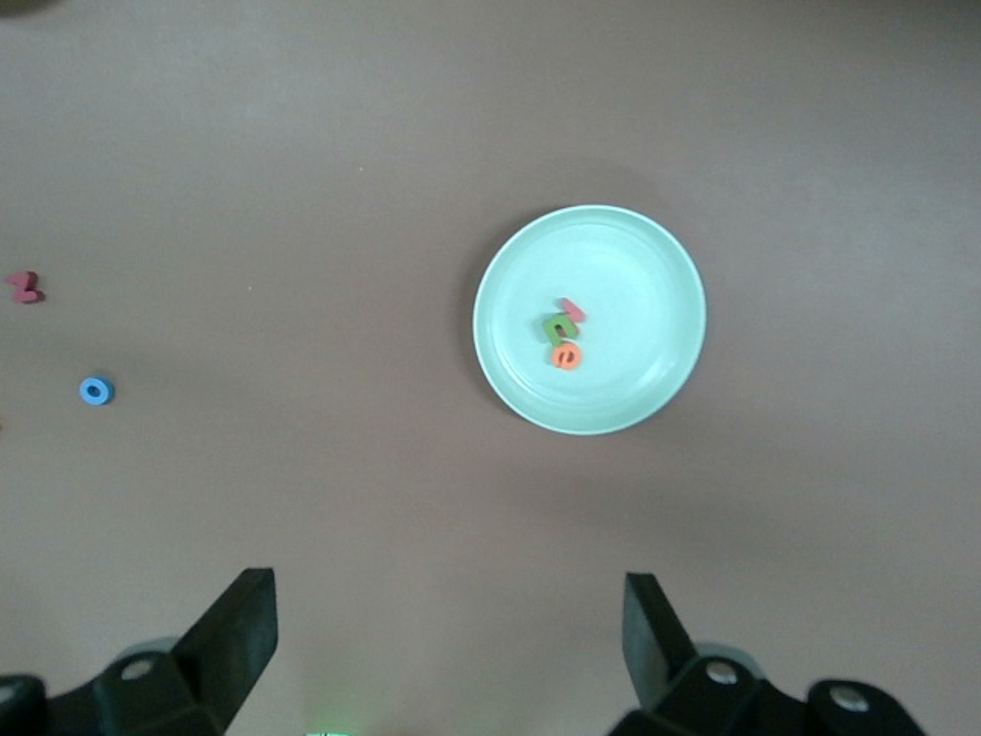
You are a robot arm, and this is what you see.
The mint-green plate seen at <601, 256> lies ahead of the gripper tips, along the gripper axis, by 361 millimetres.
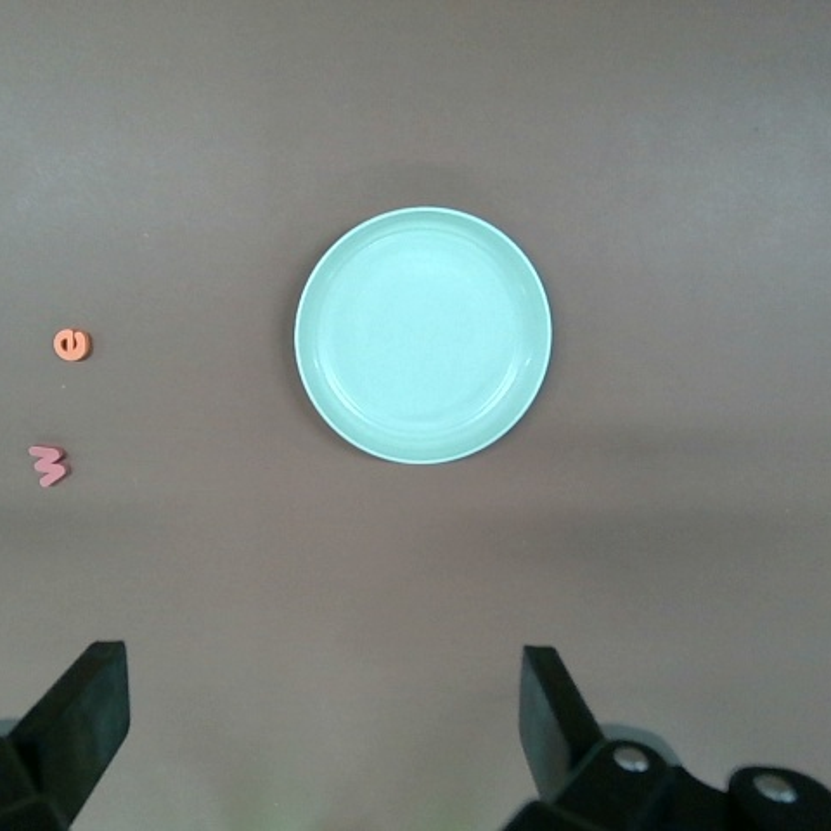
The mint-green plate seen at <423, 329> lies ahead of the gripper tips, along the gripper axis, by 384 millimetres.
